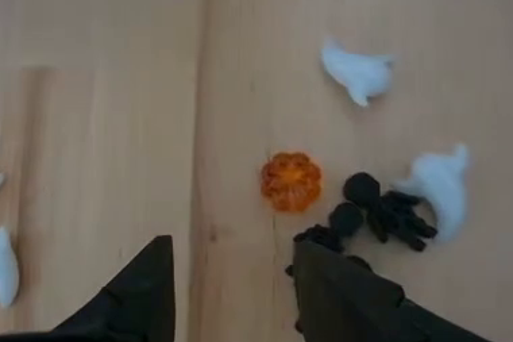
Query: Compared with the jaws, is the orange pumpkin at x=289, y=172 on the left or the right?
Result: right
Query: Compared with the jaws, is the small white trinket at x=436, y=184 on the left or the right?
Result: right
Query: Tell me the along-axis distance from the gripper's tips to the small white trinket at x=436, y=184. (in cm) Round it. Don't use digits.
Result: five centimetres
